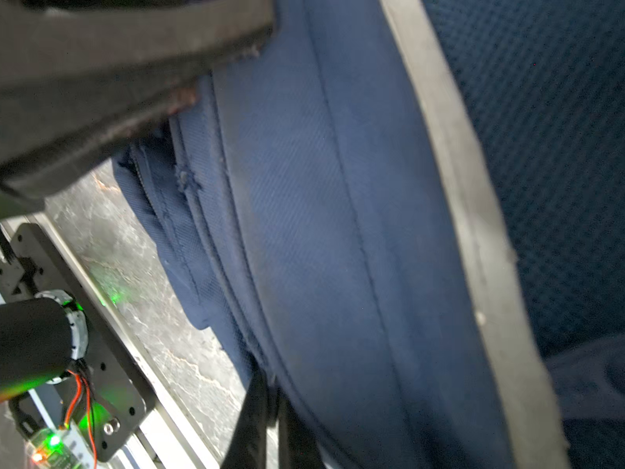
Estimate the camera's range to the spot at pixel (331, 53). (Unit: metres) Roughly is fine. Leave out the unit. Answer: 0.07
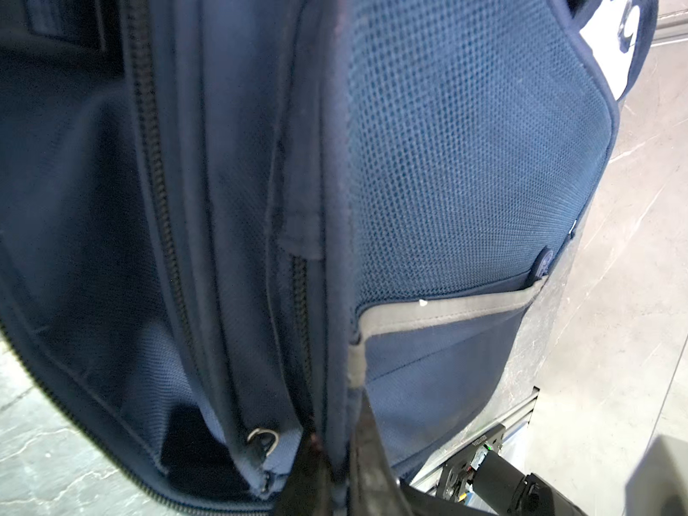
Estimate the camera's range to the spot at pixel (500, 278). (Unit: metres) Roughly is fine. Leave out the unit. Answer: 0.15
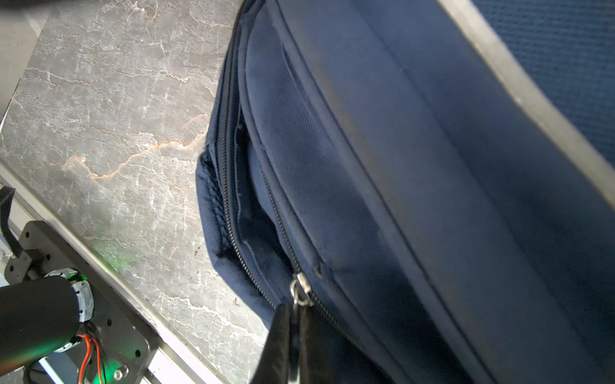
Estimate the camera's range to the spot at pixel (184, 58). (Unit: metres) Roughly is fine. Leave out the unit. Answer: 0.21
